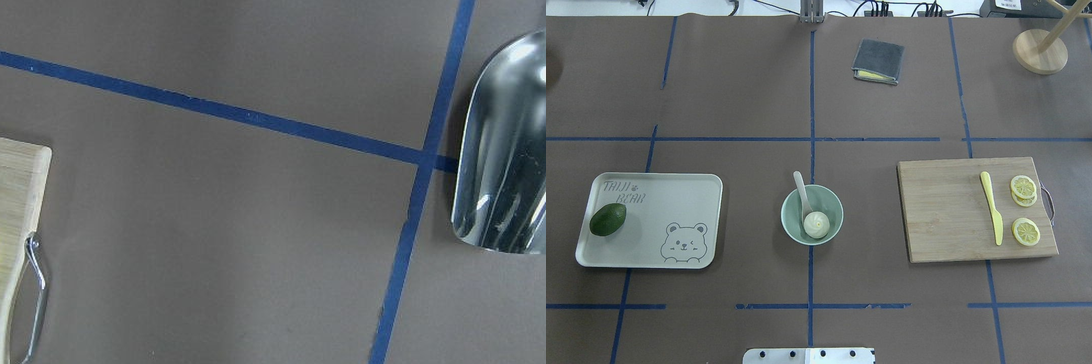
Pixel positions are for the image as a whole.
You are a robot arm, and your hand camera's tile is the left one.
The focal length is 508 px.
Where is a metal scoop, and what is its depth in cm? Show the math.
Position in the image: (515, 144)
Opposite edges: (509, 41), (509, 252)
Size in the image = 252 − 41 = 211 px
Actual size ≈ 13.6 cm
Depth = focal length × actual size / size in the image = 508 × 13.6 / 211 = 32.7 cm
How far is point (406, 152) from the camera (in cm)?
35.0
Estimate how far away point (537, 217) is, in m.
0.324
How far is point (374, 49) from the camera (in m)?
0.352
